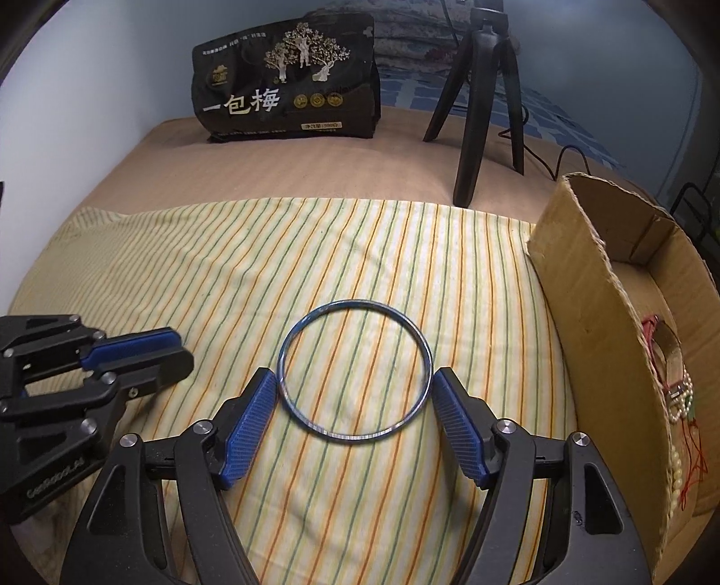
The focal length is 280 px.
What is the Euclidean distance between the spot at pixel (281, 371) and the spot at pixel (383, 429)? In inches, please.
2.0in
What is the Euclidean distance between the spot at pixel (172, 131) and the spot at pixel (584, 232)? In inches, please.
22.3in
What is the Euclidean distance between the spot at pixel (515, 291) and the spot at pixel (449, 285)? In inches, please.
1.6in
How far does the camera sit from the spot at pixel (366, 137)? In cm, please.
27.2cm
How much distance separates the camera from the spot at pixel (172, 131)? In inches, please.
13.6in
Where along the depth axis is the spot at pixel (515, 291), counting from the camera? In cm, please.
14.0cm
